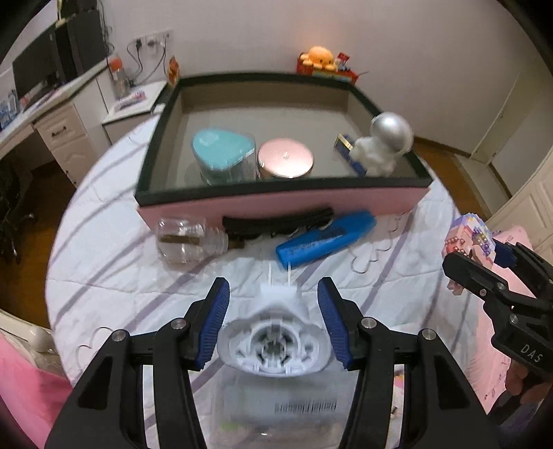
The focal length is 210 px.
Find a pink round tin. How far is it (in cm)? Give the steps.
Pixel: (284, 160)
Edge pixels: (257, 157), (313, 159)
Size in pixels = √((313 − 257)² + (159 − 157)²) = 56 px
Real size ≈ 4.4 cm
Distance = focal length × real size ÷ size in pixels = 210 × 4.4 ÷ 56 = 16.5 cm
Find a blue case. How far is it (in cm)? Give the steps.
Pixel: (325, 238)
Edge pixels: (321, 229), (333, 253)
Size in pixels = √((333 − 321)² + (253 − 229)²) = 27 px
Real size ≈ 2.3 cm
Distance = focal length × real size ÷ size in pixels = 210 × 2.3 ÷ 27 = 17.9 cm
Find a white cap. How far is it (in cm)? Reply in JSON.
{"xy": [272, 340], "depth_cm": 10.5}
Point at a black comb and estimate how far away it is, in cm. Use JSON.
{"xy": [276, 221], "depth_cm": 17.5}
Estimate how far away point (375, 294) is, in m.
0.165
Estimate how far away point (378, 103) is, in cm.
131.3
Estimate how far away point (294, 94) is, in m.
0.294
